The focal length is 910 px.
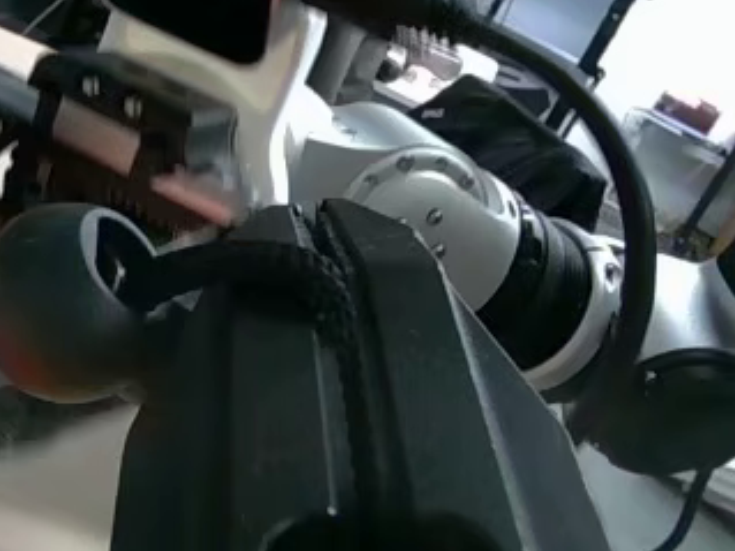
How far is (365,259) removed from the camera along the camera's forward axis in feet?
0.258

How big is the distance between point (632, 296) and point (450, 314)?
0.158 meters

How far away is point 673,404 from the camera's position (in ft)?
1.040

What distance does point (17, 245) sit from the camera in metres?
0.088

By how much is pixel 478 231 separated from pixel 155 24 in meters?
0.133

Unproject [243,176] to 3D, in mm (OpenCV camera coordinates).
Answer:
(-25, -20, 183)

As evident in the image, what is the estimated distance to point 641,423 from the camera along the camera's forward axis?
0.319 m

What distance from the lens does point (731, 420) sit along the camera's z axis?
321mm

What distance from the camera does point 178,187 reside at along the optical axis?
0.167 metres

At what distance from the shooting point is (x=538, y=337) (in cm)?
29.6

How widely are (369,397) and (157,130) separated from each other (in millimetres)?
107

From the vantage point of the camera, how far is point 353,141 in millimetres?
256

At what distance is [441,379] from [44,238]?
42 mm

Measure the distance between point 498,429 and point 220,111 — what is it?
11.6cm

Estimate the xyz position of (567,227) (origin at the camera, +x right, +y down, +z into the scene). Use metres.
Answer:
(0.062, -0.016, 0.301)

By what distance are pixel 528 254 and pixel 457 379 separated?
0.724 feet

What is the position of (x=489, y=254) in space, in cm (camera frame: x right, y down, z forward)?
(3.5, -0.7, 27.8)

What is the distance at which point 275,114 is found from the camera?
0.181 meters
